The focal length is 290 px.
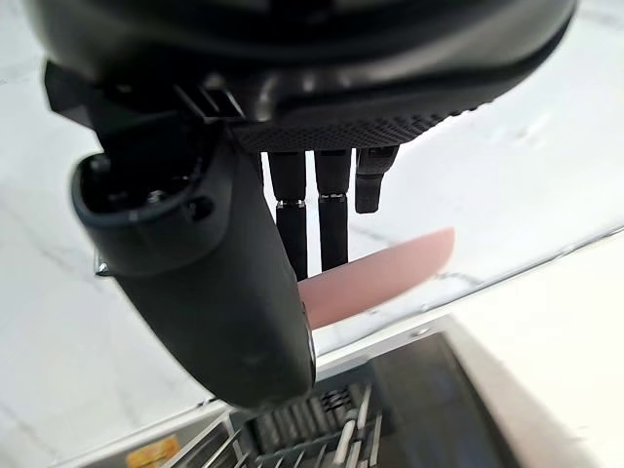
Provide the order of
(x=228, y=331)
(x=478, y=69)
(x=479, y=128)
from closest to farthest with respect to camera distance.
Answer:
(x=478, y=69)
(x=228, y=331)
(x=479, y=128)

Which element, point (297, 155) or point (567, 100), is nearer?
point (297, 155)

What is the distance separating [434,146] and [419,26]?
0.507 metres

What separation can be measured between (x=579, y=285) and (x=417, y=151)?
0.295 m

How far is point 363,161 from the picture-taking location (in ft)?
0.406

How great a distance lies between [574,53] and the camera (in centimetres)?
44.8

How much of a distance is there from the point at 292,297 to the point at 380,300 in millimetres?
49

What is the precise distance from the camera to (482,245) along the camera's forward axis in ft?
1.512

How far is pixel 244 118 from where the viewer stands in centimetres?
5.6

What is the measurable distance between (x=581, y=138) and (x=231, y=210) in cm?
58.4

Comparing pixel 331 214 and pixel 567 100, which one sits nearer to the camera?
pixel 331 214

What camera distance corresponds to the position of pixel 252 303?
0.066 metres

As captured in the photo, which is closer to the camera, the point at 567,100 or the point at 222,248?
the point at 222,248

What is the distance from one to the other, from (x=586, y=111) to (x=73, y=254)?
0.886 meters

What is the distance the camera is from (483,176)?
0.470 meters

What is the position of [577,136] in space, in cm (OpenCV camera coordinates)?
(39.9, -15.6, 43.8)

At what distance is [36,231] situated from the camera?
0.529 m

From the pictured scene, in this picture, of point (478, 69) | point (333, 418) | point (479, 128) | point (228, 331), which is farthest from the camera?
point (479, 128)

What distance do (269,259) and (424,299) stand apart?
0.459 m

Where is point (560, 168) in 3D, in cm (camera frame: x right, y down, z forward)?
(37.2, -10.7, 44.1)

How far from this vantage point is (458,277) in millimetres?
465

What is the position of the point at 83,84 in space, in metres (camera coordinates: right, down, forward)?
(-0.038, -0.025, 0.048)

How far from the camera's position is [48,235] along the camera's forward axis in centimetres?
52.8
